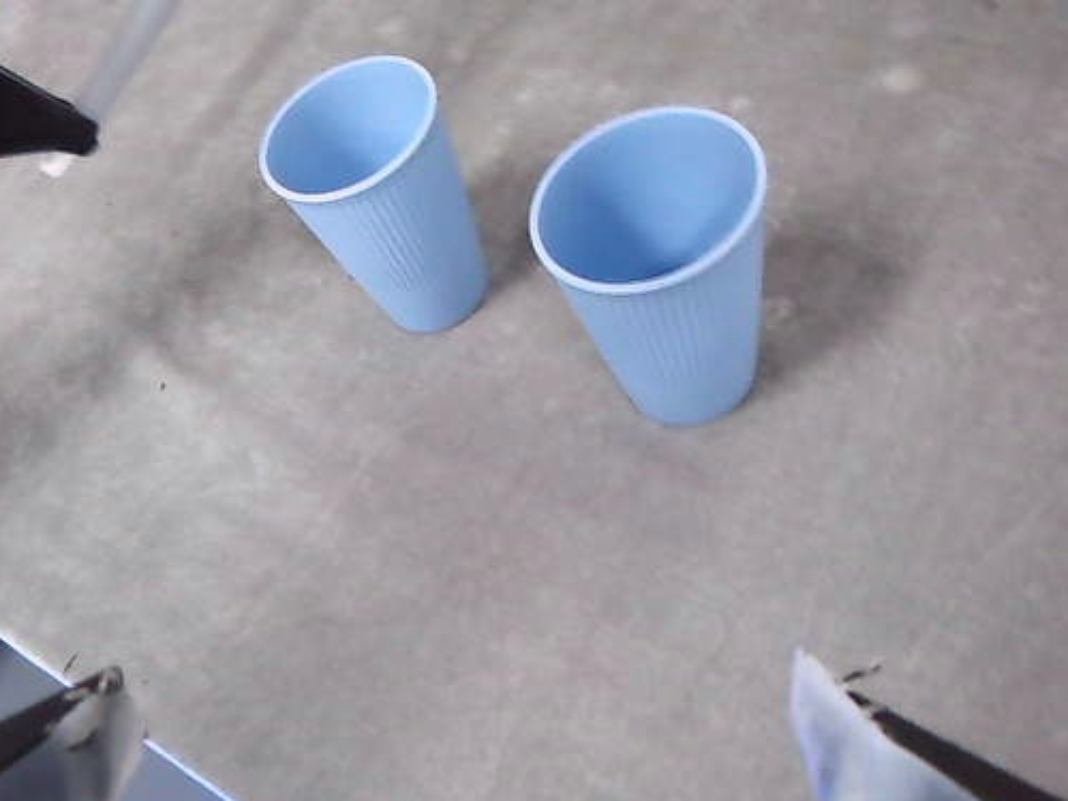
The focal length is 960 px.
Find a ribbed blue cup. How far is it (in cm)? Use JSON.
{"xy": [645, 215], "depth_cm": 38.6}
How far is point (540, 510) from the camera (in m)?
0.42
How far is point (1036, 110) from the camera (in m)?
0.42
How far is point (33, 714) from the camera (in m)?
0.11
